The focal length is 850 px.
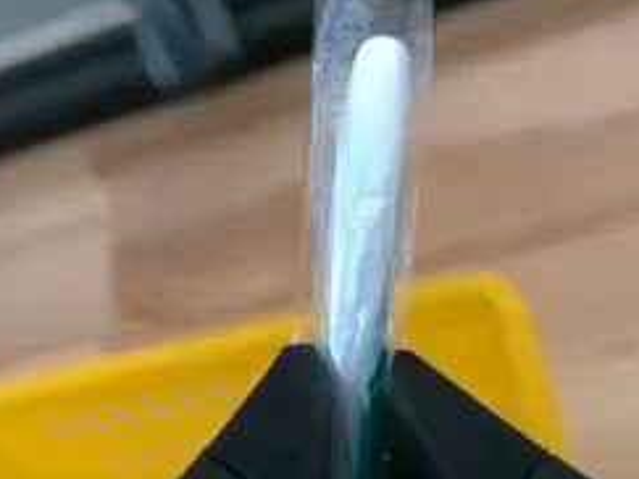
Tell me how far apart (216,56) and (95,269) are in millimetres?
64

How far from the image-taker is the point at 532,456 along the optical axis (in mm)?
76

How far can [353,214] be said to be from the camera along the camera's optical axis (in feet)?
0.339

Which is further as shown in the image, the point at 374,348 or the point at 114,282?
the point at 114,282

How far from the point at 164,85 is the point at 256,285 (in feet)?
0.183

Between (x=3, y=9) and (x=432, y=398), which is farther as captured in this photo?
(x=3, y=9)

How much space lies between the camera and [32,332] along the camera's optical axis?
0.727 ft

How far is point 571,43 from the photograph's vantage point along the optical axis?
209 mm

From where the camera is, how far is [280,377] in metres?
0.096

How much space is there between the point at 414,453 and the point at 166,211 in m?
0.154

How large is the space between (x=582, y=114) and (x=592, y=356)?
58 mm

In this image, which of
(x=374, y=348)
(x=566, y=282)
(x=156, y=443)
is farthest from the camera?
(x=566, y=282)

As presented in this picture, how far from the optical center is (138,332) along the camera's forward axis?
0.700 feet

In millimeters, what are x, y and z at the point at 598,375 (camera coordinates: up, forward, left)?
(-28, 181, -58)

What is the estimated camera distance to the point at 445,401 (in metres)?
0.088

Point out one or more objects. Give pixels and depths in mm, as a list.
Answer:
- yellow bin [61,448]: 164 mm
- wrapped toothbrush [366,138]: 104 mm

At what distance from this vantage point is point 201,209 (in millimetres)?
221

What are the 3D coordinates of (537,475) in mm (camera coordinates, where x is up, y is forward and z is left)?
(-20, 72, -18)
